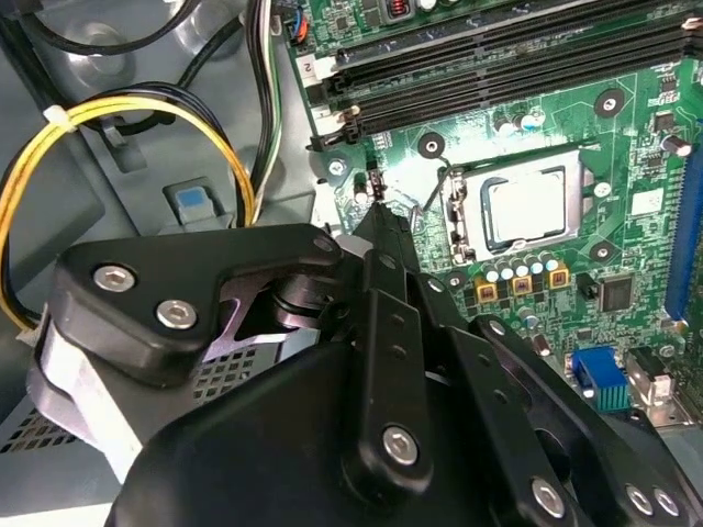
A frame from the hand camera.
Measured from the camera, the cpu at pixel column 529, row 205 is 202 millimetres away.
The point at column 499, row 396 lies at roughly 88 millimetres from the camera.
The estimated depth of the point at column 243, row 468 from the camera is 58 millimetres.
